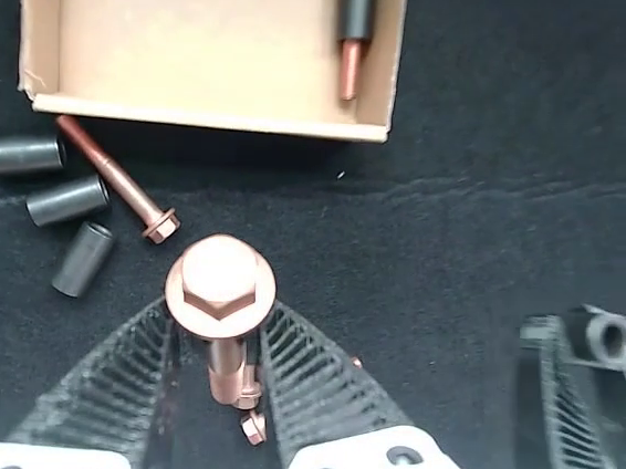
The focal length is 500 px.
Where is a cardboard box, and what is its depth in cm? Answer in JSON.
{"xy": [196, 40], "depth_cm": 23.0}
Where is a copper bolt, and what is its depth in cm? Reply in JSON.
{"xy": [219, 284], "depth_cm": 9.9}
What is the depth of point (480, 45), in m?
0.247
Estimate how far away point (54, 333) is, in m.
0.249
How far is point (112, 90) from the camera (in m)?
0.228
